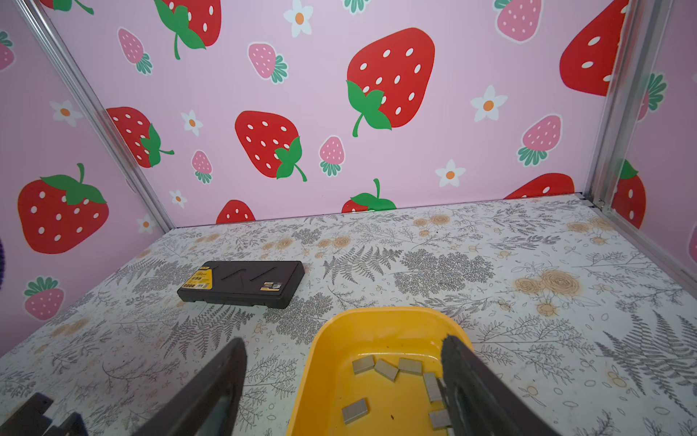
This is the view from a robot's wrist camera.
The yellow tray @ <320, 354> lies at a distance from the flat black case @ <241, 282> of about 0.252 metres.
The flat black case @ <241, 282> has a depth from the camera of 0.460 metres.
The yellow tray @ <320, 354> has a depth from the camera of 0.274 metres.
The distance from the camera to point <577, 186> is 0.520 metres.
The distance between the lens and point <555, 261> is 0.369 metres.
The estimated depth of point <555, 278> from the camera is 0.345 metres.
